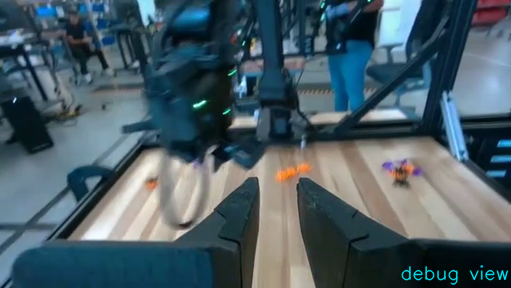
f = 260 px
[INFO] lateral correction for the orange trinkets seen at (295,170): right
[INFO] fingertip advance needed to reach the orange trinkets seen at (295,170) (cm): 40
